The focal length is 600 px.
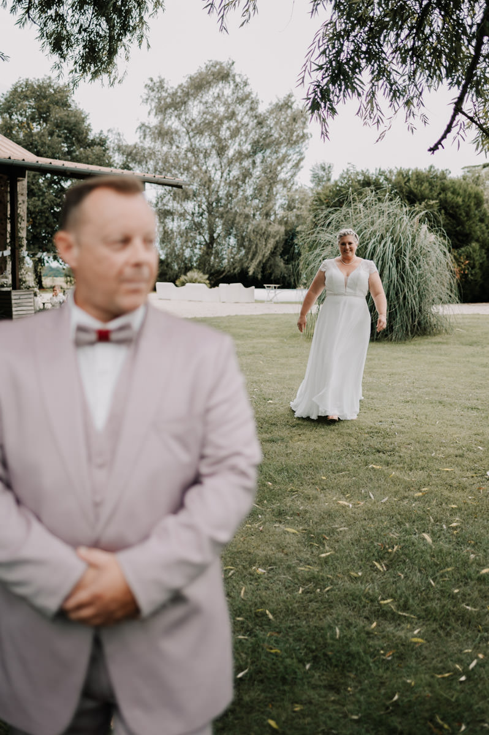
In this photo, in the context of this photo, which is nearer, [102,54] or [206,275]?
[102,54]

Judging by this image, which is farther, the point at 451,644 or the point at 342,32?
the point at 342,32

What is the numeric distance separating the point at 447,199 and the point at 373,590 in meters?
21.4

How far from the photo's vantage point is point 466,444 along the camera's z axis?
6.18 m

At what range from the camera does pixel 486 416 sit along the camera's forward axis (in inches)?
287

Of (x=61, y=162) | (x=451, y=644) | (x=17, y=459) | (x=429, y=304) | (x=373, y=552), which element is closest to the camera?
(x=17, y=459)

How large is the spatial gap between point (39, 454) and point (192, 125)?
37543 mm

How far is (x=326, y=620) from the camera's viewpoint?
3.08m

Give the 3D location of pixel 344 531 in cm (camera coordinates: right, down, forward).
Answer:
(69, 113, 412)

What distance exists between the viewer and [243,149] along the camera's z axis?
36.5m

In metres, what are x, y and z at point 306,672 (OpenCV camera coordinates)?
(0.28, 1.37, 2.68)

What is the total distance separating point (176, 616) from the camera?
1332 mm

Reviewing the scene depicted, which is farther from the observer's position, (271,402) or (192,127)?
(192,127)

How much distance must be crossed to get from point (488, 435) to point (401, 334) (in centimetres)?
754

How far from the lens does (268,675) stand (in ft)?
8.73

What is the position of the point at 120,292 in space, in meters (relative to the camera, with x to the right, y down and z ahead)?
(-0.27, -0.16, 1.29)

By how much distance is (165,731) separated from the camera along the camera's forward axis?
131 centimetres

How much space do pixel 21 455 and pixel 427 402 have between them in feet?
24.1

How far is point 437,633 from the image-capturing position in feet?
9.82

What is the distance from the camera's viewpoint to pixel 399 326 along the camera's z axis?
13859mm

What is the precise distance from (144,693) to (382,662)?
1812 mm

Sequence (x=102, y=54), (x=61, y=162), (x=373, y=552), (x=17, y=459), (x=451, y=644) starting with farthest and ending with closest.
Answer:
(x=61, y=162), (x=102, y=54), (x=373, y=552), (x=451, y=644), (x=17, y=459)

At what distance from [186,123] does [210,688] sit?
124 ft
